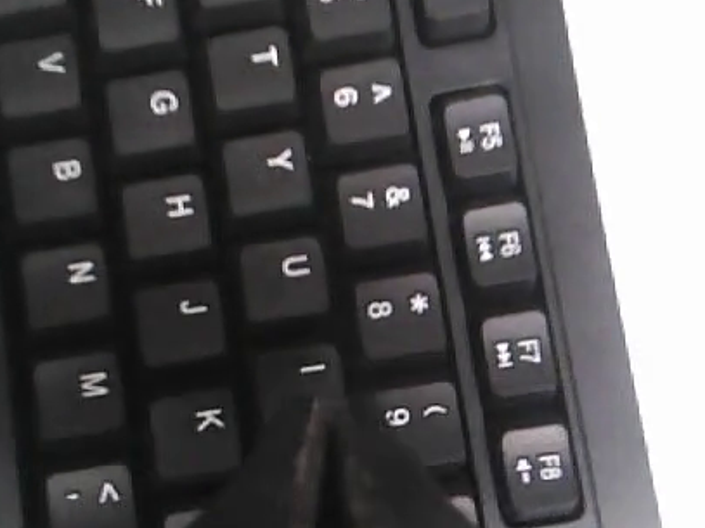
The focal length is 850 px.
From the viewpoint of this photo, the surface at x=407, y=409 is 14.6cm away.
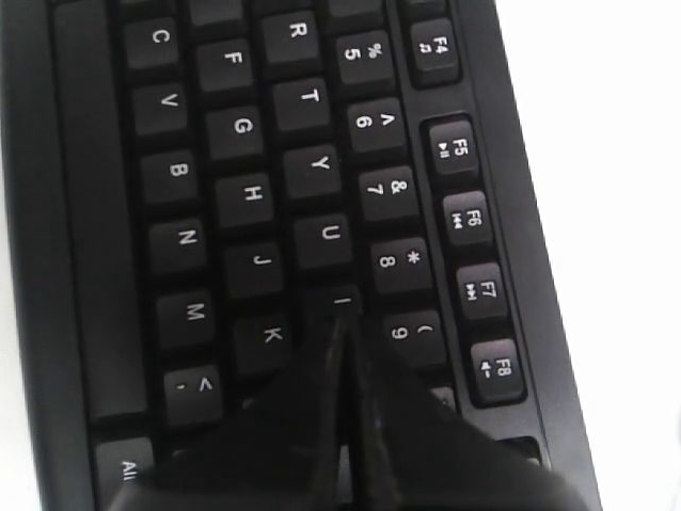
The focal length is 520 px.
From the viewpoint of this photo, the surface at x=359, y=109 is 13.9cm away.
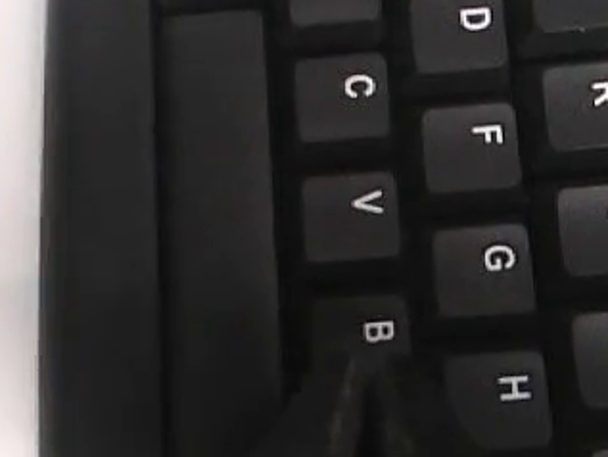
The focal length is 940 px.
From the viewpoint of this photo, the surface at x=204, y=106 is 14.9cm away.
